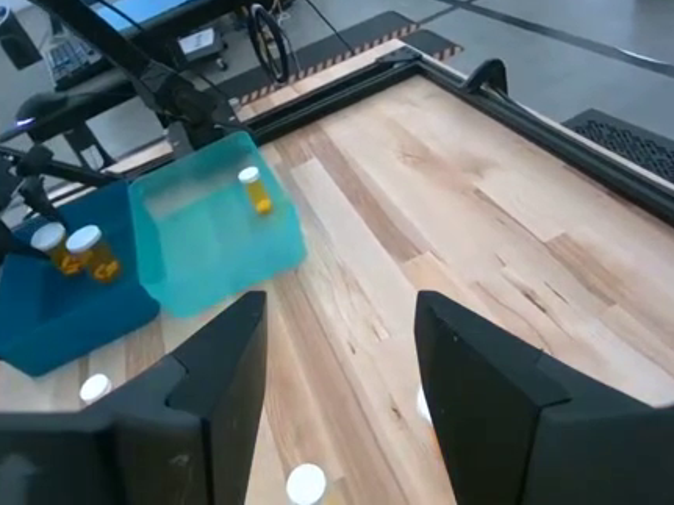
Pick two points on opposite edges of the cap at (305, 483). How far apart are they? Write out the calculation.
Actual size ≈ 3.1 cm
Edge pixels: (286, 483), (326, 483)
Apparent size = 326 - 286 = 40 px
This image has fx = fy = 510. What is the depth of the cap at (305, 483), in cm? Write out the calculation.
Depth = focal length × actual size / apparent size = 510 × 3.1 / 40 = 39.5 cm
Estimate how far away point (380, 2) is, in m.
4.22
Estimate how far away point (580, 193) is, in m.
0.53
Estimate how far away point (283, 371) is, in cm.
48.0
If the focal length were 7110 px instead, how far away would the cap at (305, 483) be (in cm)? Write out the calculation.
Depth = focal length × actual size / apparent size = 7110 × 3.1 / 40 = 551.0 cm
